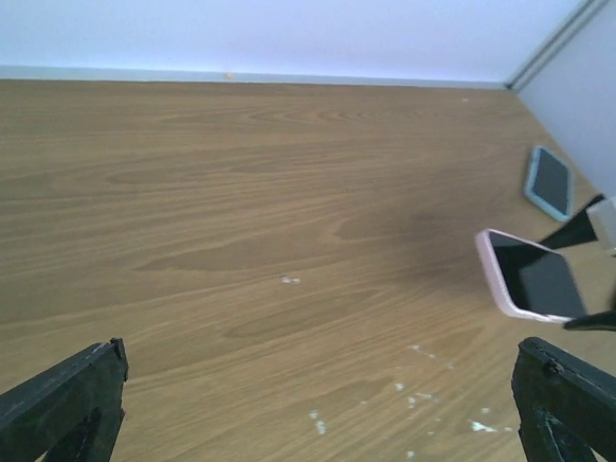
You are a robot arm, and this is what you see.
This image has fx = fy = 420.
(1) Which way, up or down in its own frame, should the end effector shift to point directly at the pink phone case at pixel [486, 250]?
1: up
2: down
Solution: 2
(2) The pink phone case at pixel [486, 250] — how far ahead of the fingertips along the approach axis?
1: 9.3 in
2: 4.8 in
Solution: 1
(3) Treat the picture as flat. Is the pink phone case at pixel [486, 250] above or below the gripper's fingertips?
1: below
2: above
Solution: 2
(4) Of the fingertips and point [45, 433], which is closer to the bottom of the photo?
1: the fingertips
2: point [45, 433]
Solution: 2
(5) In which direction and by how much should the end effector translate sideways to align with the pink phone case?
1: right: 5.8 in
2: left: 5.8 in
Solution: 1
